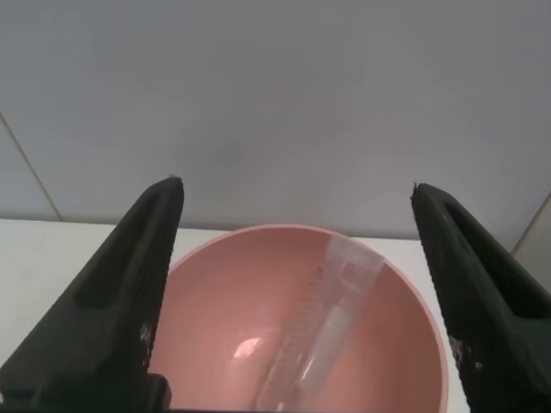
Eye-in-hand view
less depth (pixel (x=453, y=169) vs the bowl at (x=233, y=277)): the bowl at (x=233, y=277)
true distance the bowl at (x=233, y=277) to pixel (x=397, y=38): 168 millimetres
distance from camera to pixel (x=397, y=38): 216 millimetres
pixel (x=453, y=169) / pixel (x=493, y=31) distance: 95 millimetres
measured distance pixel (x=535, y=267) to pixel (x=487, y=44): 208 millimetres
